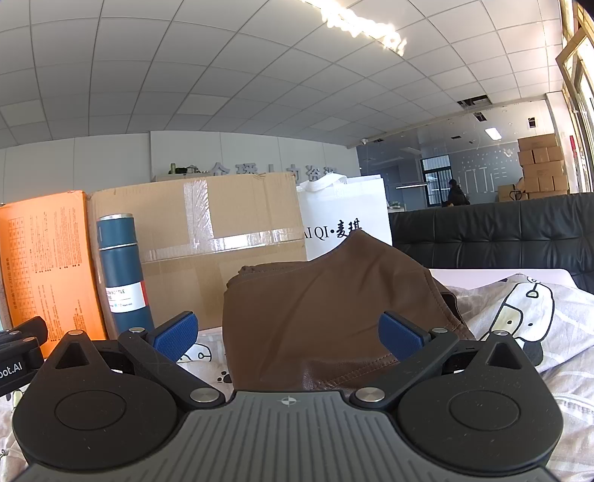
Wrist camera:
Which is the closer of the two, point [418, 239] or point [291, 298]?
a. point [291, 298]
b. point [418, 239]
a.
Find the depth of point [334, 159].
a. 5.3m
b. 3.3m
a.
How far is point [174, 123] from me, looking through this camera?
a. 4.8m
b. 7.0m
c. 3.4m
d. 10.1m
c.
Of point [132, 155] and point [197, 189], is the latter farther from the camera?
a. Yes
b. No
b.
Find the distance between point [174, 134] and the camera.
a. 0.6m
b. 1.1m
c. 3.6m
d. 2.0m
c.
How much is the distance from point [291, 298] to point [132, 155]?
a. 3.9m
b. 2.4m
a.
